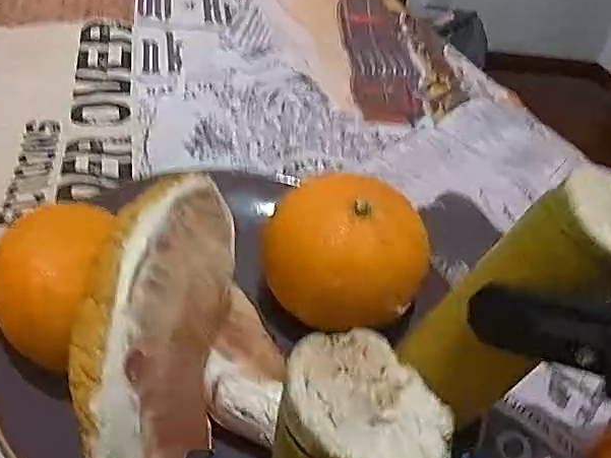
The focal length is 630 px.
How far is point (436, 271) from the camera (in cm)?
28.1
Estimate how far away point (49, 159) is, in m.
0.327
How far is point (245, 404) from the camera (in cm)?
20.0
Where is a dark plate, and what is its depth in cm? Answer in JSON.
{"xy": [26, 402], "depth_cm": 19.2}
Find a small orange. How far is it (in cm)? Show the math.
Pixel: (343, 242)
Edges: (262, 251), (428, 251)
Apparent size = 428 - 262 = 166 px
Physical size ≈ 6.4 cm
Distance from the camera = focal length · physical size / apparent size = 630 · 6.4 / 166 = 24.3 cm
